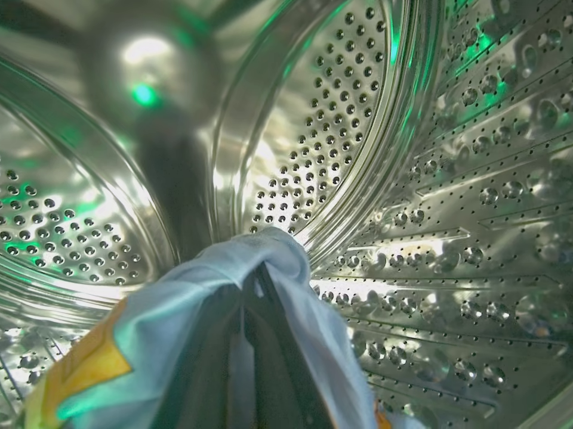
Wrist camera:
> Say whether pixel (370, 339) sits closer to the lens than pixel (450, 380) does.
no
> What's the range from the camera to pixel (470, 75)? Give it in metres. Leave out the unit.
0.254
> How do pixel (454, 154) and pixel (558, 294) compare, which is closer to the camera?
pixel (558, 294)
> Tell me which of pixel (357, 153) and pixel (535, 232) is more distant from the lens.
pixel (357, 153)
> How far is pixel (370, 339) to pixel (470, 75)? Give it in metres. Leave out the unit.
0.245
